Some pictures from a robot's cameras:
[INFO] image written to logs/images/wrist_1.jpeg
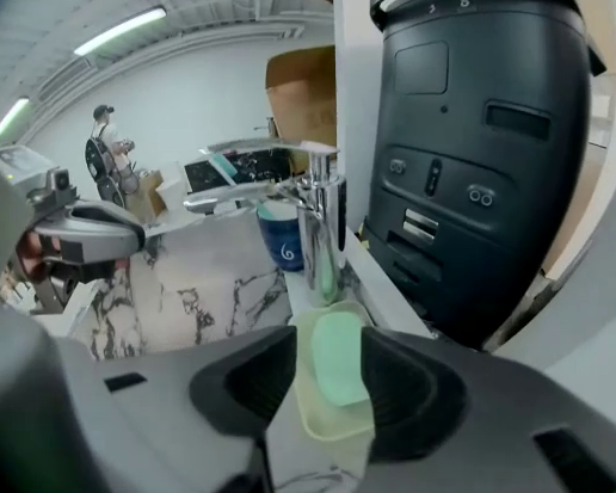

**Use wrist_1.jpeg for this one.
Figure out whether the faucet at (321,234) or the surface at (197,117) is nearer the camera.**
The faucet at (321,234), it seems.

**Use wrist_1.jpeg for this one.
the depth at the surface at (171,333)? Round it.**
0.32 m or so.

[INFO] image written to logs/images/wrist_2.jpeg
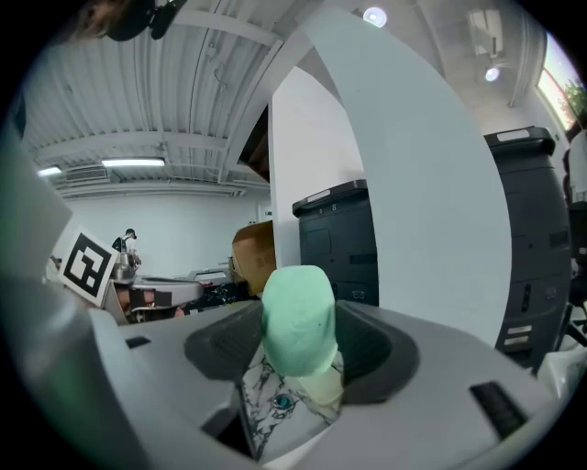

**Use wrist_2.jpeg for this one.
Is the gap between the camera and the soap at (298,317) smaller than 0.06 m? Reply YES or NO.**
NO

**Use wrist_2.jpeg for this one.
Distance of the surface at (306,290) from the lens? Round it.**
That's 0.10 m.

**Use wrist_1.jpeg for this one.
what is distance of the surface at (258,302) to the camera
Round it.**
The camera is 0.38 m from the surface at (258,302).

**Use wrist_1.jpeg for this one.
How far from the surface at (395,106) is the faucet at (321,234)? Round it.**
0.46 m

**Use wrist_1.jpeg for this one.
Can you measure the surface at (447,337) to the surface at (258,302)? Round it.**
The distance is about 0.55 m.

